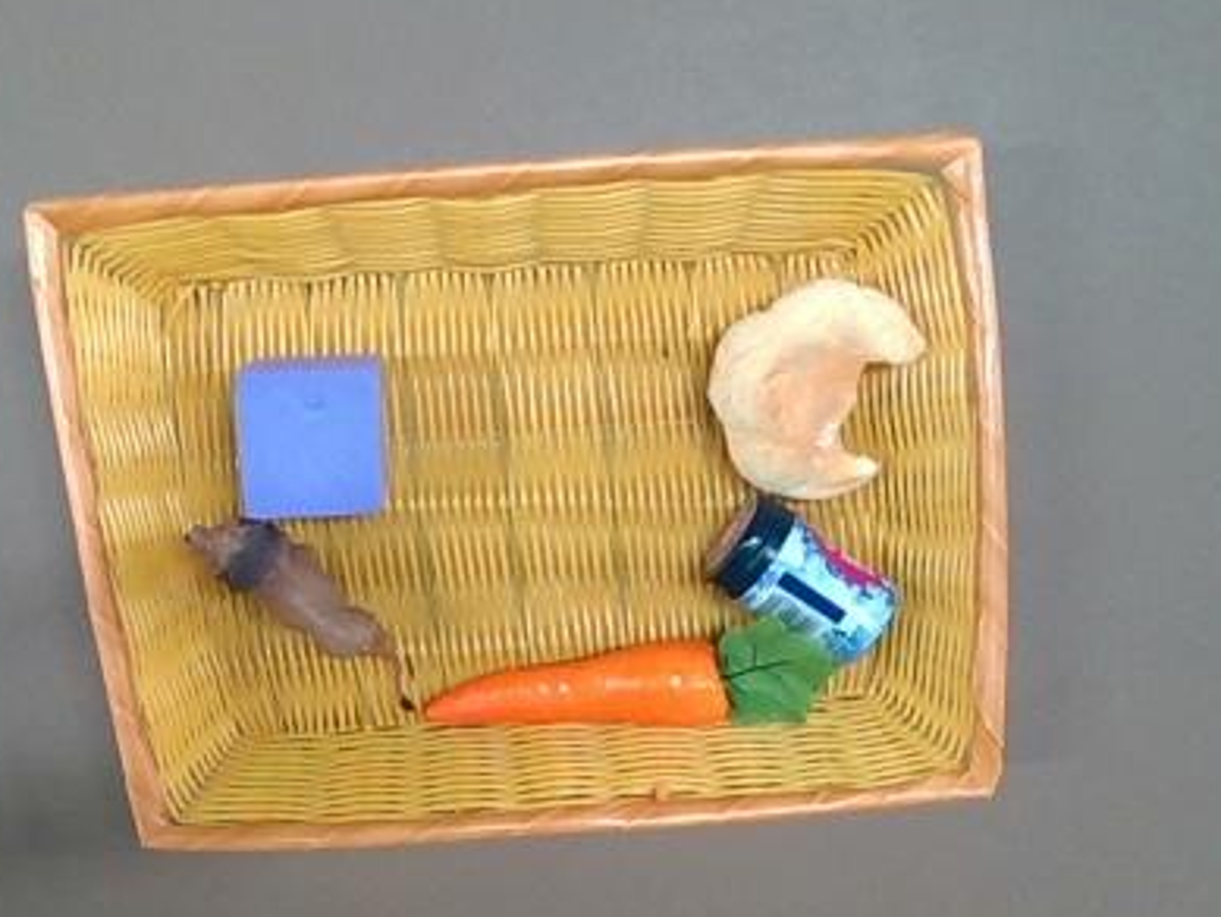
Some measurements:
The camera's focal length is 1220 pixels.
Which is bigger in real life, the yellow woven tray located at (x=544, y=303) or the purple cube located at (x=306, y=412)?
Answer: yellow woven tray
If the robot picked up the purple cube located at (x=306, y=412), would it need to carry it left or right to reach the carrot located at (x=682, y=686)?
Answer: right
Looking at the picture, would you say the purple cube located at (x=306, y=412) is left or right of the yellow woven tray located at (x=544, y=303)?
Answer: left
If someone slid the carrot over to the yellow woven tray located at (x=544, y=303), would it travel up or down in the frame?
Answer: up
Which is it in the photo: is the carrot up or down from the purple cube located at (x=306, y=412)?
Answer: down
